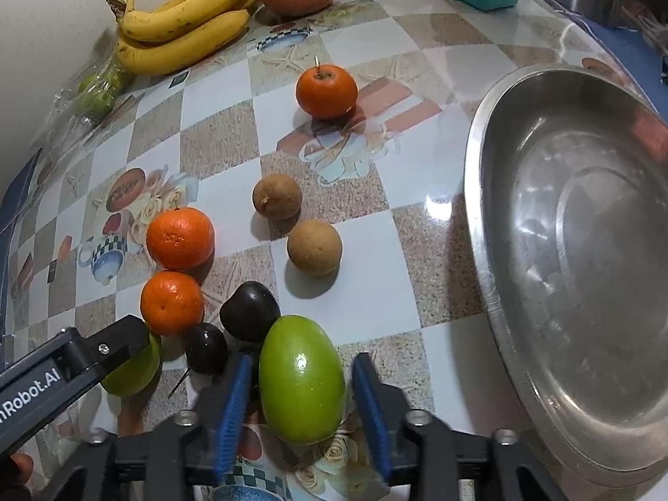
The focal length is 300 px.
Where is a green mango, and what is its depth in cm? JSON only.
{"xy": [300, 372], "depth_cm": 11.0}
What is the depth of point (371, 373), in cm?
10.3
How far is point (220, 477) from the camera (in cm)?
6.3
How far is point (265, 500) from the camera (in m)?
0.13
